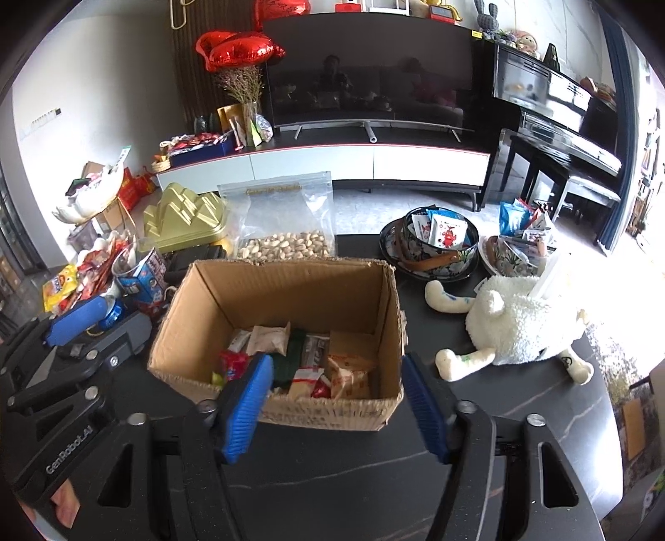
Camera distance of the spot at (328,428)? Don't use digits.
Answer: Twenty-eight centimetres.
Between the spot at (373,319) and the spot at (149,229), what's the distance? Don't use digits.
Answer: Forty-six centimetres.
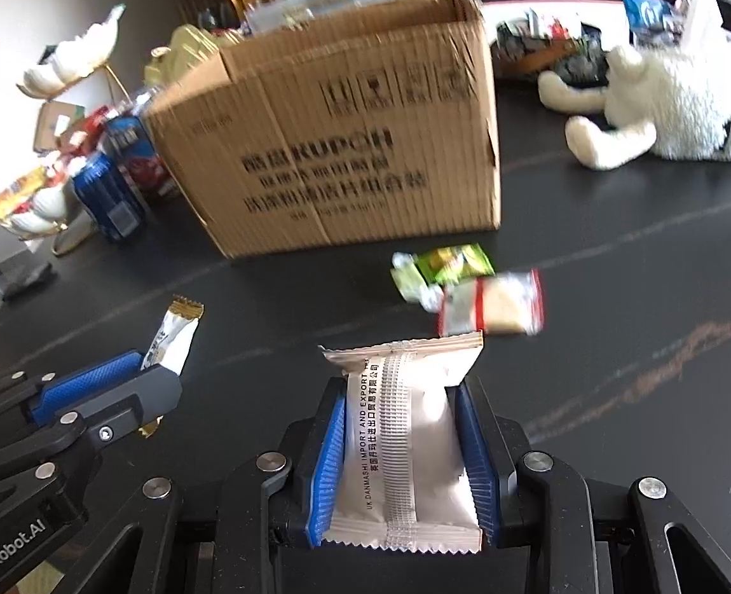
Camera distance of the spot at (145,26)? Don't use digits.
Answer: Two hundred thirty-nine centimetres.
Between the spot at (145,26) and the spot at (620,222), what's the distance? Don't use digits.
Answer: Three hundred seventy-seven centimetres.
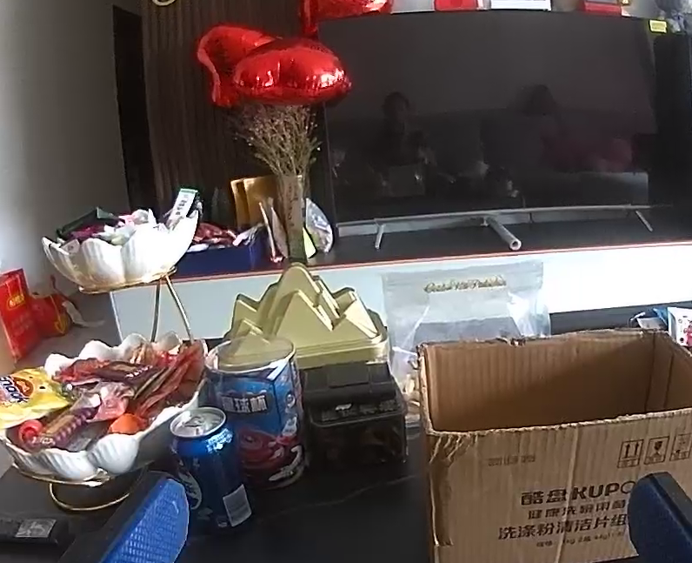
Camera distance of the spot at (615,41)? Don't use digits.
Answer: One hundred fifty-eight centimetres.
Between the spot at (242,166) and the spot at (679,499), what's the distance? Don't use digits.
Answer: One hundred ninety-two centimetres.
